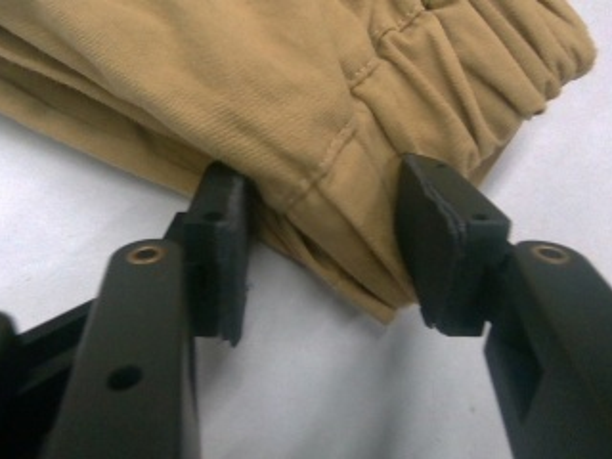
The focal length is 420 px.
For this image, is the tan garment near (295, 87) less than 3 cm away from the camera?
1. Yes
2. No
2
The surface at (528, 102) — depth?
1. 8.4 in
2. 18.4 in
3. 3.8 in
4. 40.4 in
3
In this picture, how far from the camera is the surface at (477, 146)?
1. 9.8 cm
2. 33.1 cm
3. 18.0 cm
1
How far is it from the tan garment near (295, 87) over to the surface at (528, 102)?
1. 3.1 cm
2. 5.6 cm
2
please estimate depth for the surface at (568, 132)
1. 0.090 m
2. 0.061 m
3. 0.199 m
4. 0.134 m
4
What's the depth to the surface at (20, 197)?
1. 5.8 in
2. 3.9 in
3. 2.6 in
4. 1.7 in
2
